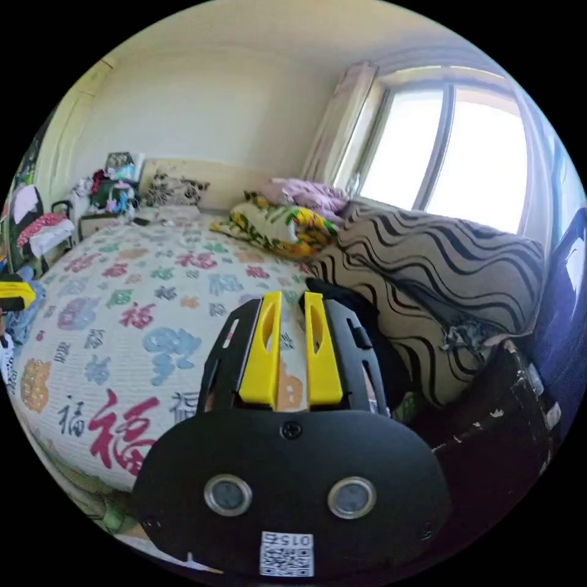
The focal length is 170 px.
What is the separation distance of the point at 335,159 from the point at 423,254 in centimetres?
137.6

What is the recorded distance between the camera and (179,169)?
4.553 feet

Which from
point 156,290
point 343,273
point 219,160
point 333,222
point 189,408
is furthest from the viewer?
point 219,160

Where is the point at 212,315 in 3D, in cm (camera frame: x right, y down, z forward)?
(-27.0, 5.5, 51.7)

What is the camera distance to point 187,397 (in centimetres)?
29.3

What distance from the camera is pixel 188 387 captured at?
31.1 centimetres

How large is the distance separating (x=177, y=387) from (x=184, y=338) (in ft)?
0.486

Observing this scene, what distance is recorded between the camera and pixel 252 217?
121.0 cm

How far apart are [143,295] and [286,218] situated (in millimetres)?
860

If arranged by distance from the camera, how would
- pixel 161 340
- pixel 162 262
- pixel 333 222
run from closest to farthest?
pixel 161 340 → pixel 162 262 → pixel 333 222

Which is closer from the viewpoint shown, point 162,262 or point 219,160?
point 162,262

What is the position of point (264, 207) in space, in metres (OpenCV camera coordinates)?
(-0.247, -0.700, 1.217)

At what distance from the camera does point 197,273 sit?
68.6cm

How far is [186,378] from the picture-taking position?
0.325 metres

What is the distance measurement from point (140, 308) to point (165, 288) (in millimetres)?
132

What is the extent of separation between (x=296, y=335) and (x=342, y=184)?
5.101 ft

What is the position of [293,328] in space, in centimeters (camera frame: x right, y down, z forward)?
(-0.9, 10.4, 60.7)

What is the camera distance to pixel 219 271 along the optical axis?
76.0cm

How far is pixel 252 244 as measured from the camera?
1.238 meters

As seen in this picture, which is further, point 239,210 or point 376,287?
point 239,210

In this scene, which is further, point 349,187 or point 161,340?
point 349,187

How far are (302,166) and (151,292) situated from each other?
7.277 feet

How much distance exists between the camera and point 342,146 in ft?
4.011
